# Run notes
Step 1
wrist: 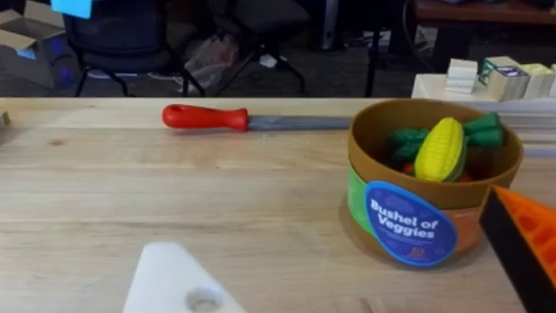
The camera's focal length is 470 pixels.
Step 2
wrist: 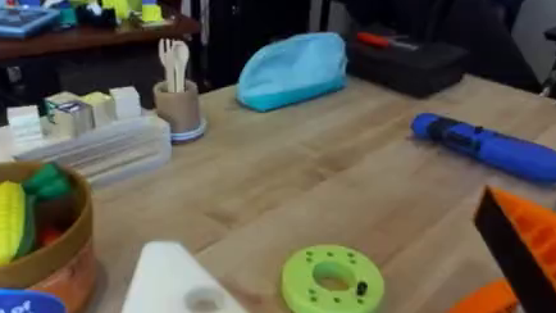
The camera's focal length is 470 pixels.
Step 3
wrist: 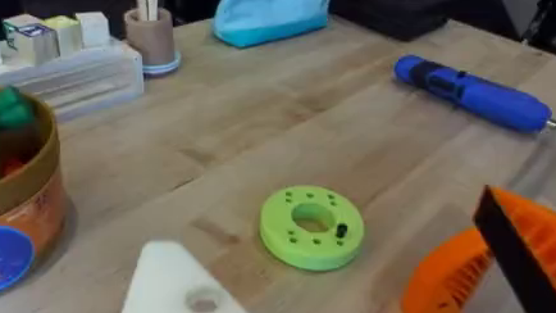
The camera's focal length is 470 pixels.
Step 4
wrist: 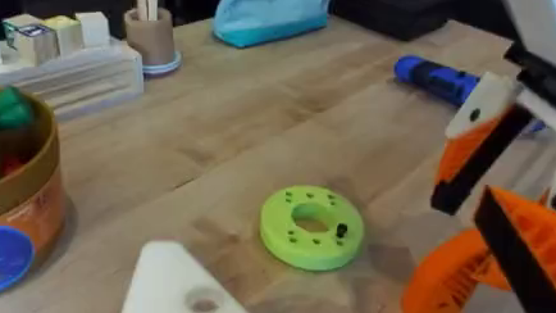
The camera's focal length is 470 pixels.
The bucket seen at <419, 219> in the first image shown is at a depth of 35.7 cm.
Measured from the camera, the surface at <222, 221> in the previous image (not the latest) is 40.4 cm away.
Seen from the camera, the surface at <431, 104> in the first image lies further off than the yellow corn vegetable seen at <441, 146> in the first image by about 7.7 cm.
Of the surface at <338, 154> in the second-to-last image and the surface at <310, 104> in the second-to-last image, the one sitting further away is the surface at <310, 104> in the second-to-last image.
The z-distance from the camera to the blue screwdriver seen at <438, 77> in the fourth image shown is 63.7 cm.
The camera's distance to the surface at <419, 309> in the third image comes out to 32.8 cm.
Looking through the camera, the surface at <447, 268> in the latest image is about 31.0 cm away.
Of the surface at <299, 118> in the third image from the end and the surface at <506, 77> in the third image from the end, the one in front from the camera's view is the surface at <299, 118> in the third image from the end.
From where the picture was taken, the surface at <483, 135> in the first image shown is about 39.5 cm away.
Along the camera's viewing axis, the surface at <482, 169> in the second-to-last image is 52.4 cm out.
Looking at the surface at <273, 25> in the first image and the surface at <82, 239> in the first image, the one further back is the surface at <273, 25> in the first image.
